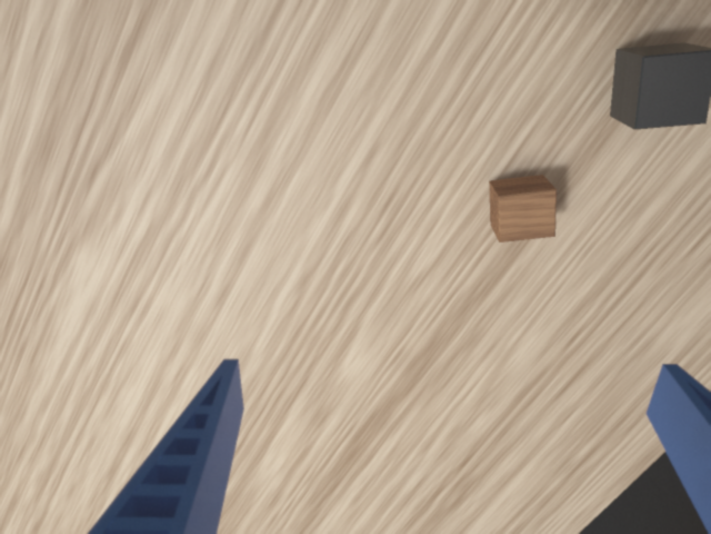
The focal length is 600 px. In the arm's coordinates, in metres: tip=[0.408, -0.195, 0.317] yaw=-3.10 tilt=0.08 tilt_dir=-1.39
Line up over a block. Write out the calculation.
Block: at (522, 208)
Going straight down, the gripper lands at: (392, 110)
Offset right in the picture ≈ 0.080 m
Offset up in the picture ≈ -0.052 m
Picture right, in the arm's axes = (cos(yaw), sin(yaw)) = (cos(-3.10), sin(-3.10)) = (-0.999, -0.042)
Picture up, in the arm's axes = (-sin(yaw), cos(yaw)) = (0.042, -0.999)
Move = offset right · picture right + offset up · picture up = 0.080 · (-0.999, -0.042) + (-0.052) · (0.042, -0.999) = (-0.082, 0.049) m
New position = tip + move = (0.408, -0.195) + (-0.082, 0.049) = (0.326, -0.146) m
Length of the move = √((-0.082)² + 0.049²) = 0.096 m
Already lined up (within 0.02 m)? 0.096 ≥ 0.02, so no
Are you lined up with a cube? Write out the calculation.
Cube: at (661, 86)
Going straight down, the gripper lands at: (392, 110)
Offset right in the picture ≈ 0.145 m
Offset up in the picture ≈ 0.023 m
Picture right, in the arm's axes = (cos(yaw), sin(yaw)) = (cos(-3.10), sin(-3.10)) = (-0.999, -0.042)
Picture up, in the arm's axes = (-sin(yaw), cos(yaw)) = (0.042, -0.999)
Move = offset right · picture right + offset up · picture up = 0.145 · (-0.999, -0.042) + 0.023 · (0.042, -0.999) = (-0.144, -0.029) m
New position = tip + move = (0.408, -0.195) + (-0.144, -0.029) = (0.264, -0.224) m
Length of the move = √((-0.144)² + (-0.029)²) = 0.147 m
Lined up (within 0.02 m)? 0.147 ≥ 0.02, so no
